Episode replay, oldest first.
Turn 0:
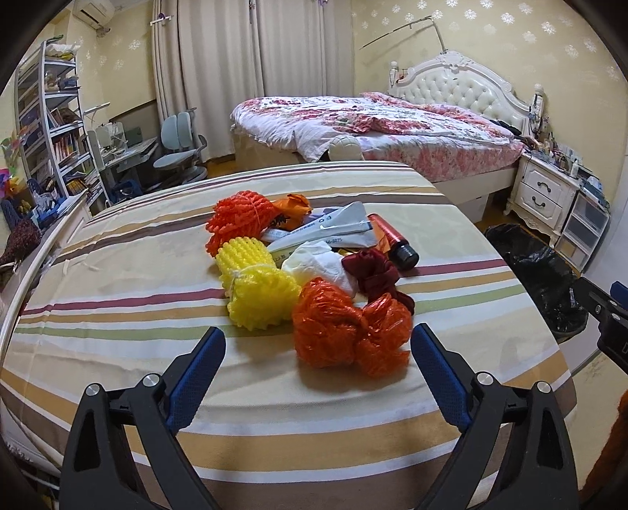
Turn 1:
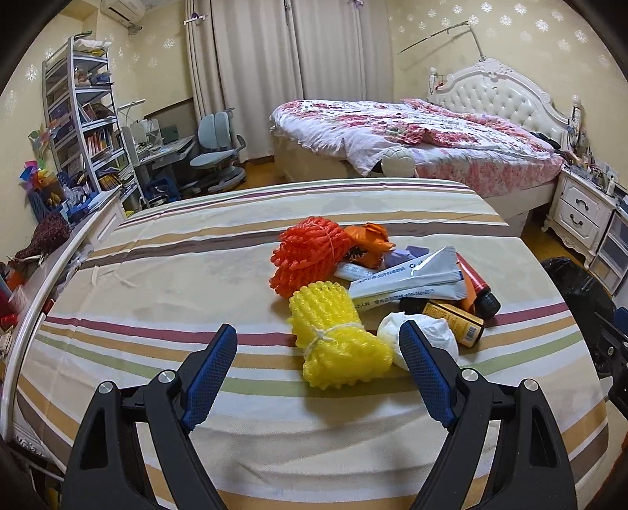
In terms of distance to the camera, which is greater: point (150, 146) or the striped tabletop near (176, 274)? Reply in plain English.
The more distant is point (150, 146).
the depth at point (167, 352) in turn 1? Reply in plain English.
Approximately 17.2 cm.
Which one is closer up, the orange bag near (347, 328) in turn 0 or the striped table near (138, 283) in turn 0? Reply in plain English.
The orange bag.
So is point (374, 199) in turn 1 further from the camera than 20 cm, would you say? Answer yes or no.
Yes.
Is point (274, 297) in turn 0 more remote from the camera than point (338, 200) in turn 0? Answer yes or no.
No.
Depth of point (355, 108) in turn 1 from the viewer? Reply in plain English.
Roughly 173.5 cm from the viewpoint.
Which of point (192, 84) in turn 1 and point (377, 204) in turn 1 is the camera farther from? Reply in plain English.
Point (192, 84) in turn 1 lies farther out.
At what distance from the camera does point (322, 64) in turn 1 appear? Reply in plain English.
Looks like 210.0 cm.
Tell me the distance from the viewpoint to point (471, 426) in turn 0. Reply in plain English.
That's 4.6 cm.
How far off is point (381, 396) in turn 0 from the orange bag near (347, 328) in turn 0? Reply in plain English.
Best guess: 5.2 cm.
